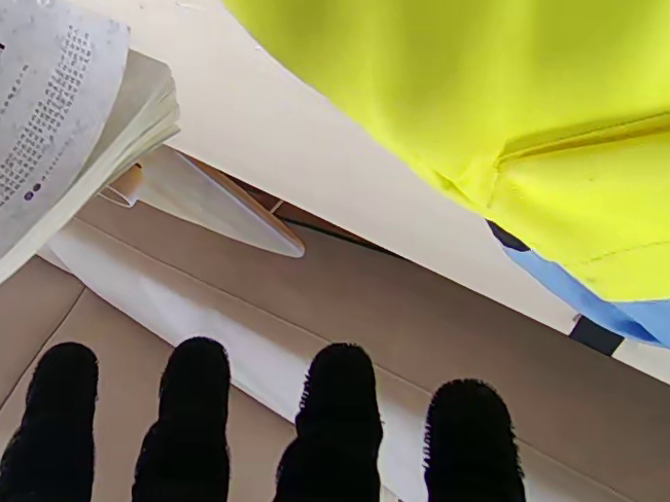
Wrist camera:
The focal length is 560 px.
Which one is more in the foreground, point (x=246, y=466) or point (x=481, y=45)?
Options: point (x=246, y=466) | point (x=481, y=45)
point (x=481, y=45)

I'd like to know the distance between point (x=460, y=151) and point (x=246, y=466).
Options: 157.6 centimeters | 78.8 centimeters | 39.3 centimeters | 315.5 centimeters
39.3 centimeters

Is point (x=316, y=280) out past 100 centimeters from the camera?
Options: Yes | No
No

How far is point (x=387, y=140) from where the picture was taken?
Options: 19.4 centimeters | 37.7 centimeters
19.4 centimeters

what is distance of point (x=460, y=151) to the camera
Options: 19.3 centimeters | 7.7 centimeters | 4.9 centimeters | 12.2 centimeters
19.3 centimeters

How far away does point (x=404, y=445) sit from the point where this was shot?
Options: 115.6 centimeters | 48.2 centimeters | 179.0 centimeters | 74.7 centimeters
48.2 centimeters

Estimate the true distance between point (x=404, y=445) and point (x=481, y=45).
Options: 38.8 centimeters | 85.1 centimeters
38.8 centimeters

i need the depth for point (x=413, y=404)
Options: 92.4 centimeters | 49.2 centimeters
49.2 centimeters

